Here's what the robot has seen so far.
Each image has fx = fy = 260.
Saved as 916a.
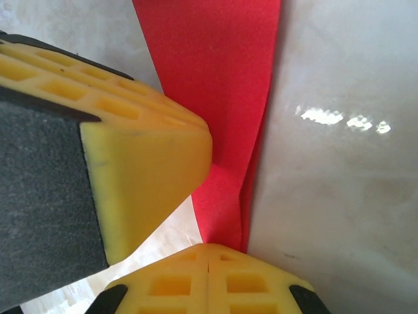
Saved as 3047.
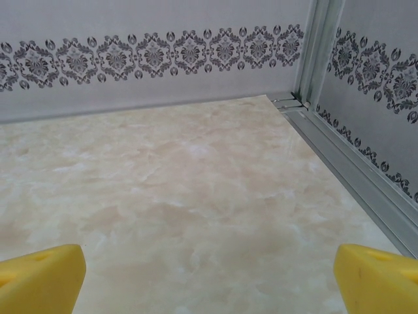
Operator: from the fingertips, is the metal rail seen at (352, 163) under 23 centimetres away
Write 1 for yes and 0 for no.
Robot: 0
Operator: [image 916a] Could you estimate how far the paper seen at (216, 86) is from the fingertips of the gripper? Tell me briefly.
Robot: Something like 6.0 centimetres.
